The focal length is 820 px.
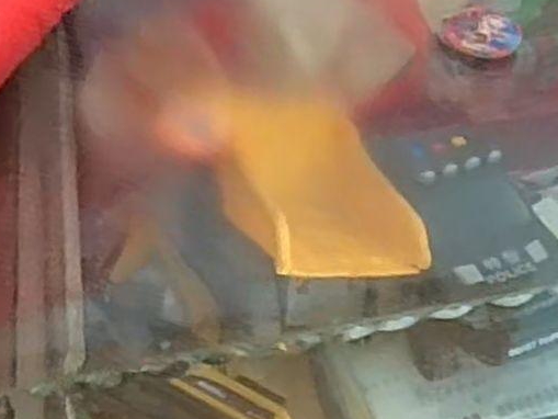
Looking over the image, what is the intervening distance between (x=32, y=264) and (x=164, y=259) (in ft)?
0.394

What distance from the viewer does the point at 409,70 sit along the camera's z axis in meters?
0.576

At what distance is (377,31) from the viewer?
1.848ft

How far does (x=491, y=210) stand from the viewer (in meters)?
0.480

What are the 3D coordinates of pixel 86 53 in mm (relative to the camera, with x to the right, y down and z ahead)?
(-157, -128, 678)

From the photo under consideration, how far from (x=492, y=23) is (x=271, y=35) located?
16.3 cm

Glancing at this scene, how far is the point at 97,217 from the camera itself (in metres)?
0.595

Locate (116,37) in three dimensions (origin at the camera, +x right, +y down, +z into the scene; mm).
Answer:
(-135, -143, 691)

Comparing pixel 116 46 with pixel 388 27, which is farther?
pixel 116 46

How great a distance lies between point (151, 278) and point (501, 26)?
27.1 centimetres

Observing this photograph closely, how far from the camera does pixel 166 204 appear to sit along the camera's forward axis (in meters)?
0.554

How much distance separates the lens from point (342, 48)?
1.861 ft

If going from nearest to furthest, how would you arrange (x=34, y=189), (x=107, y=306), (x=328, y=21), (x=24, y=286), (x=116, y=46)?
(x=24, y=286) → (x=34, y=189) → (x=107, y=306) → (x=328, y=21) → (x=116, y=46)

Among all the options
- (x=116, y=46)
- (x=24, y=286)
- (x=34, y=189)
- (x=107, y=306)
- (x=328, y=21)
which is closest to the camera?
(x=24, y=286)

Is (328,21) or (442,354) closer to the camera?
(442,354)

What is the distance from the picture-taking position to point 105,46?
0.686 m

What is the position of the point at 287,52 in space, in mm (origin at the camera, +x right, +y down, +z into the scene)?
(6, -111, 579)

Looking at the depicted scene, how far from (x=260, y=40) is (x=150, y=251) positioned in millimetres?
174

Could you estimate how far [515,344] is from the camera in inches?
17.24

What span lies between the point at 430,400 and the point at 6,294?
0.821 ft

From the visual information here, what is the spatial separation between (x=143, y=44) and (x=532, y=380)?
1.363 feet

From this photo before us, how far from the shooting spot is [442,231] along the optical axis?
0.476 meters

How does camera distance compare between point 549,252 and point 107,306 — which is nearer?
point 549,252
